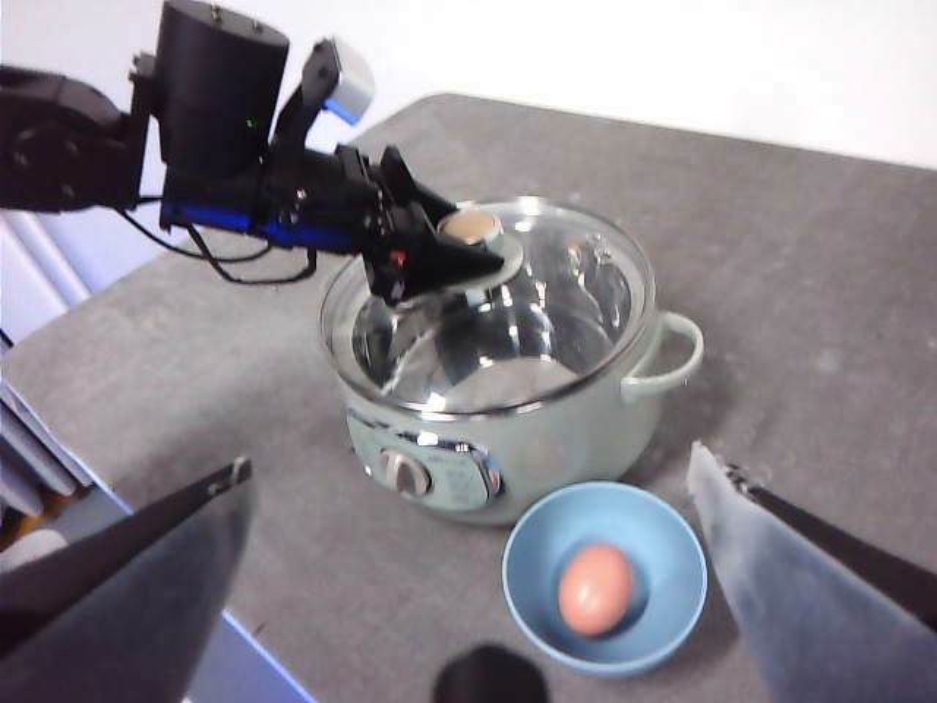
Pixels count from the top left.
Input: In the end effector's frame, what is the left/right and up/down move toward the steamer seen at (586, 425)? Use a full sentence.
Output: In gripper coordinates, pointing the fingers straight at the steamer seen at (586, 425) calls for a shift of 6.8 centimetres to the right and 12.4 centimetres down.
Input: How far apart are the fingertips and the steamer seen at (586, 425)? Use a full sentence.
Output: From the fingertips, the distance to the steamer seen at (586, 425) comes to 29.3 centimetres.
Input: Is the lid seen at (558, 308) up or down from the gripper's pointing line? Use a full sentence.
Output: In the end effector's frame, pointing straight at the lid seen at (558, 308) requires the gripper to move down.
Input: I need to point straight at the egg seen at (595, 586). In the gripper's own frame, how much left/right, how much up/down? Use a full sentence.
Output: The sideways and vertical offset from the gripper's axis to the egg seen at (595, 586) is 7.1 centimetres to the right and 20.9 centimetres down.
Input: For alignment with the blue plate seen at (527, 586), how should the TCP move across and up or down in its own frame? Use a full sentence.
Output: To center the blue plate seen at (527, 586) on the tool axis, the gripper moves 3.1 centimetres to the right and 21.9 centimetres down.
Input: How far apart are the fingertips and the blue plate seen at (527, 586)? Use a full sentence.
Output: From the fingertips, the distance to the blue plate seen at (527, 586) comes to 31.2 centimetres.
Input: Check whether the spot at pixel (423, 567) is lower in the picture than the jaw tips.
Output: Yes.
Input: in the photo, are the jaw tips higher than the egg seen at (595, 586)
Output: Yes.
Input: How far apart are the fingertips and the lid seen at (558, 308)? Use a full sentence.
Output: From the fingertips, the distance to the lid seen at (558, 308) comes to 43.6 centimetres.
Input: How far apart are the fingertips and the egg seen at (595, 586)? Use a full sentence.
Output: From the fingertips, the distance to the egg seen at (595, 586) comes to 30.3 centimetres.
